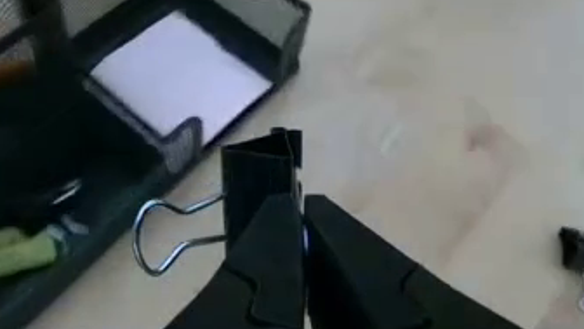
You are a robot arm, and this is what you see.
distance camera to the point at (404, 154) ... 12.2 inches
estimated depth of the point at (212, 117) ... 11.7 inches
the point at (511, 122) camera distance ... 13.0 inches
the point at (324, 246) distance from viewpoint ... 3.4 inches
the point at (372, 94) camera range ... 12.8 inches
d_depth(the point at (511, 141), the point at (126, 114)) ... 2.1 inches
